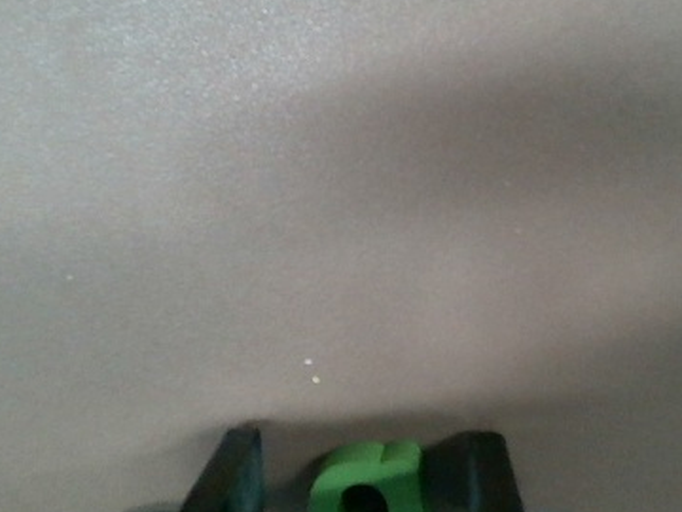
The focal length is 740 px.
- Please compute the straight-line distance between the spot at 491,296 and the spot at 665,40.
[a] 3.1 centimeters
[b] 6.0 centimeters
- b
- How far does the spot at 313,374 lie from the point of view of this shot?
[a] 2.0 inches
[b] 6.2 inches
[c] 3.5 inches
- b
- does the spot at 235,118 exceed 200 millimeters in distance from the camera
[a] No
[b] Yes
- a
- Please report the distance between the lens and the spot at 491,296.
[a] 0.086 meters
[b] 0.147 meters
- b
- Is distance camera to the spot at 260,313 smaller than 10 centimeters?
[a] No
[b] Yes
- a
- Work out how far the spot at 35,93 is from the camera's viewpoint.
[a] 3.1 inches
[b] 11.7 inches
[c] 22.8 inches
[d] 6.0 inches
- d
